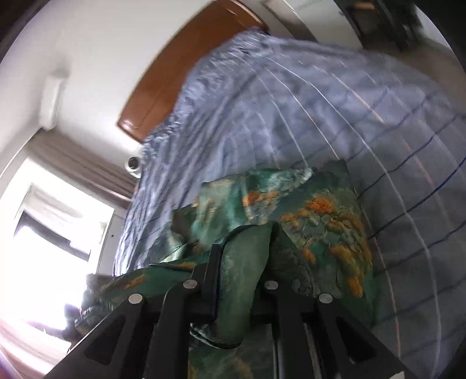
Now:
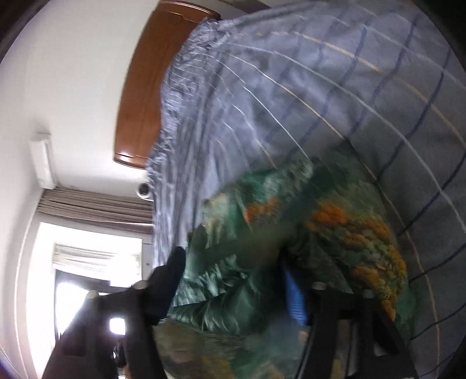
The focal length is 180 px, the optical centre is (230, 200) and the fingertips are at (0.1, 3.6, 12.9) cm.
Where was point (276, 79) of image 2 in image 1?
[303, 104]
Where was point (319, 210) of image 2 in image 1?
[313, 201]
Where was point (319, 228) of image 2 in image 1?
[310, 213]
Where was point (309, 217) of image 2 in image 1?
[303, 205]
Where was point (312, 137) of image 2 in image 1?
[316, 156]
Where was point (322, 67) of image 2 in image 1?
[342, 108]
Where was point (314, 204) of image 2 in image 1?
[309, 196]
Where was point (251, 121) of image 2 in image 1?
[269, 130]
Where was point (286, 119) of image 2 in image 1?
[301, 137]
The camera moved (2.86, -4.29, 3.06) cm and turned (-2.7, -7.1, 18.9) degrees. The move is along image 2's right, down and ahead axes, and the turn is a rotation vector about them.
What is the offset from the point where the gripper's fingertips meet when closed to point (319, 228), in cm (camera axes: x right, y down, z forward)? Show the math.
In image 1: (310, 213)
Lens distortion: too large to triangulate
Depth ≈ 11.0 cm
Right of the camera ≈ 6.1 cm
Down from the camera ≈ 1.9 cm
Offset = (right, down, depth) − fingertips = (6.1, 1.9, 11.0) − (0.1, 3.6, 12.9) = (6.0, -1.7, -1.9) cm
Is that point where the fingertips would close? no
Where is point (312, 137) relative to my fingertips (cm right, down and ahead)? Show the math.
In image 1: (316, 156)
Lens distortion: too large to triangulate
Depth ≈ 17.2 cm
Right of the camera ≈ 8.9 cm
Down from the camera ≈ -6.8 cm
Offset = (right, down, depth) − fingertips = (8.9, -6.8, 17.2) − (0.1, 3.6, 12.9) = (8.8, -10.4, 4.3) cm
Is that point where the fingertips would close? no
